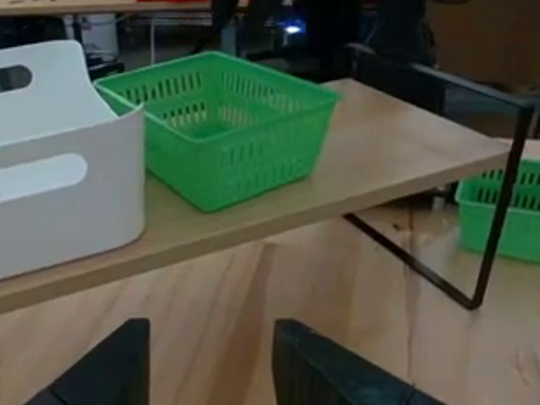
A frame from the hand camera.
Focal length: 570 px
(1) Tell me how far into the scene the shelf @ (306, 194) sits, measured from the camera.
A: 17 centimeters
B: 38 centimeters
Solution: B
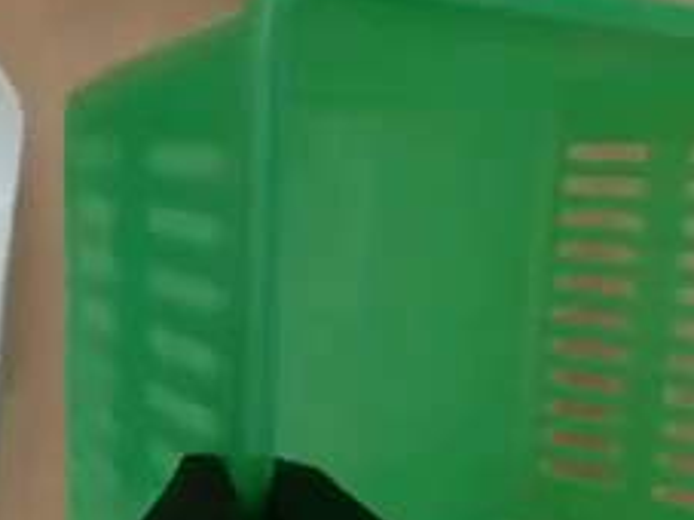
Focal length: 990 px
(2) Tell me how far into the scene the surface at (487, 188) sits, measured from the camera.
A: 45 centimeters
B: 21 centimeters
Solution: B
